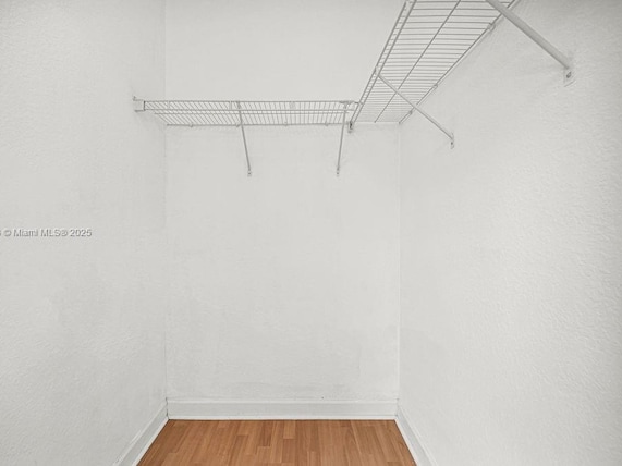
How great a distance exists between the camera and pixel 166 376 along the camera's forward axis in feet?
7.06

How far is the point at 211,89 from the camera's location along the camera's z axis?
83.3 inches

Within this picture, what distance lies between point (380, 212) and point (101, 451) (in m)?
1.80

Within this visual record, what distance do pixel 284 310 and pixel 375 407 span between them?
80cm

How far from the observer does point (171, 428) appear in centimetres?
205

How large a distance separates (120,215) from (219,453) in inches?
51.0

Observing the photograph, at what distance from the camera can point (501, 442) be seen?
1.11m

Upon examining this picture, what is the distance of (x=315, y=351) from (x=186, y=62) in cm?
190

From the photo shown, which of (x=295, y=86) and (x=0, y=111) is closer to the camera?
(x=0, y=111)

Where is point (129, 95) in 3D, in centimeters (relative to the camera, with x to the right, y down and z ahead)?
(-87, -66, 167)

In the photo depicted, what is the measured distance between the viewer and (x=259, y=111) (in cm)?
194

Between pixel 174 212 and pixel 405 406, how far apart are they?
1754mm

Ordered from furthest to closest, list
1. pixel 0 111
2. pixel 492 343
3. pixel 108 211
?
pixel 108 211 > pixel 492 343 > pixel 0 111

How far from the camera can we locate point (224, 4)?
2.09 m

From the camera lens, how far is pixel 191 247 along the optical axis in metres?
2.14

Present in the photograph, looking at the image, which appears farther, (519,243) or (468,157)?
(468,157)

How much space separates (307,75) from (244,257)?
115 cm

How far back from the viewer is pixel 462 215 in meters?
1.38

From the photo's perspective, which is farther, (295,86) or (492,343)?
(295,86)

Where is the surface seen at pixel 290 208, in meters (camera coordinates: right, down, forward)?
(-0.13, -0.15, 2.17)

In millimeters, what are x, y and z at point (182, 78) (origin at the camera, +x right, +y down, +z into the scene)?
(-768, -919, 2112)

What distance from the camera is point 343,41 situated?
2120 mm

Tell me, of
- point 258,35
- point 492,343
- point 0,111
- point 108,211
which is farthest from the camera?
point 258,35
